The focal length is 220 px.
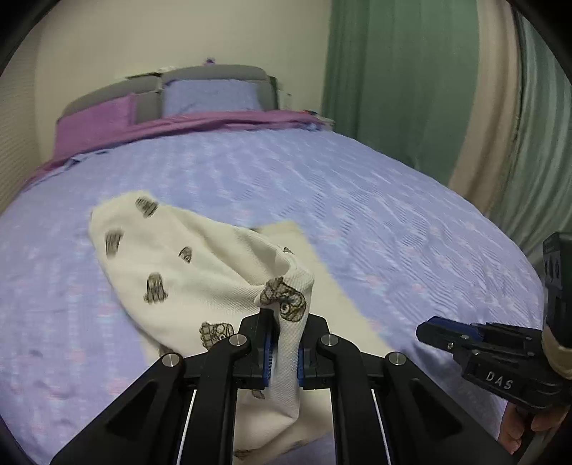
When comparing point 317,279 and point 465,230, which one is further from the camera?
point 465,230

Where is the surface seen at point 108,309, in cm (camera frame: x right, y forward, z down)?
(-19.0, 17.5, 7.3)

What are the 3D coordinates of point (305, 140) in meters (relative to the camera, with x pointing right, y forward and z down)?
(0.070, 0.674, -0.335)

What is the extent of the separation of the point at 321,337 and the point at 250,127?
0.90 metres

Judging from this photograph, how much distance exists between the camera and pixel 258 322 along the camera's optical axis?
0.09 metres

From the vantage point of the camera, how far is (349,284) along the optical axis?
24.6 cm

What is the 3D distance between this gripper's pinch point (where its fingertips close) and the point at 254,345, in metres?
0.06

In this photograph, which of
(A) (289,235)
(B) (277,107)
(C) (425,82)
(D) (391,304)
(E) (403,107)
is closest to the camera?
(D) (391,304)

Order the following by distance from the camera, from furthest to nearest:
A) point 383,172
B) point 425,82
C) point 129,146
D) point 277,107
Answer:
point 277,107 → point 425,82 → point 129,146 → point 383,172

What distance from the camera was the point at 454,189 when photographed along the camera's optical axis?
104.3 cm

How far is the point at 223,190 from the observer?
0.37 m

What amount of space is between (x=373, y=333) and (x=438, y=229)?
28.6cm

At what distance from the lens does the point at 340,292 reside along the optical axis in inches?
9.23

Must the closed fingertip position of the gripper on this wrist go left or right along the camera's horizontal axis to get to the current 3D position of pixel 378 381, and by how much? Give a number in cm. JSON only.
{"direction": "right", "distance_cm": 3.3}

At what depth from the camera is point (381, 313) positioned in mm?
217

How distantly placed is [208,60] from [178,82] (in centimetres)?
47.4

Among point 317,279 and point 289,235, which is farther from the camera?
point 289,235

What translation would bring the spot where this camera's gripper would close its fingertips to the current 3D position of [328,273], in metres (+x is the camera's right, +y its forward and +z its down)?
(0.052, 0.124, 0.002)

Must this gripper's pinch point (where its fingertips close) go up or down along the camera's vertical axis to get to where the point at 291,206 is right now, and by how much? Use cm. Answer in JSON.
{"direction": "up", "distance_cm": 9.1}

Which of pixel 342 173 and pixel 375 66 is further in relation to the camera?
pixel 375 66

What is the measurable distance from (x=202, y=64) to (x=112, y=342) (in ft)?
6.89

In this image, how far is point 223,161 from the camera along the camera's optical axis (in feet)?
1.51

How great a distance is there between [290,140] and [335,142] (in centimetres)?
17.8

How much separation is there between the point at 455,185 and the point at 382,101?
845 millimetres

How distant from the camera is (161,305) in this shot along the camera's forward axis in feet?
0.51

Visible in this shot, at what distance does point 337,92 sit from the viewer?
169.2cm

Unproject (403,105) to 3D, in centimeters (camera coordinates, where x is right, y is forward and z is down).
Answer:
(84.5, 117.2, -96.7)
